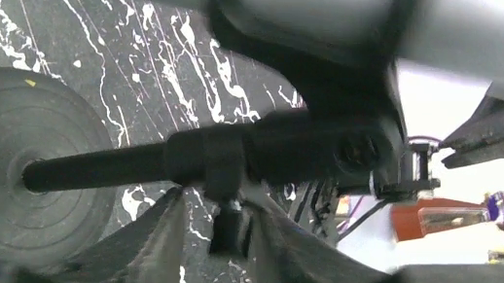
From the camera's view, which side of the clip seen at [337, 60] should you push, right or left, to slide it away from the small knob seen at [228, 229]?
[a] right [b] left
Answer: b
If the wrist camera were rolled a half turn about its viewing axis before the shot, which side of the small knob seen at [228, 229] would the clip seen at [337, 60] appear on, left or right?
[a] right [b] left
Answer: b
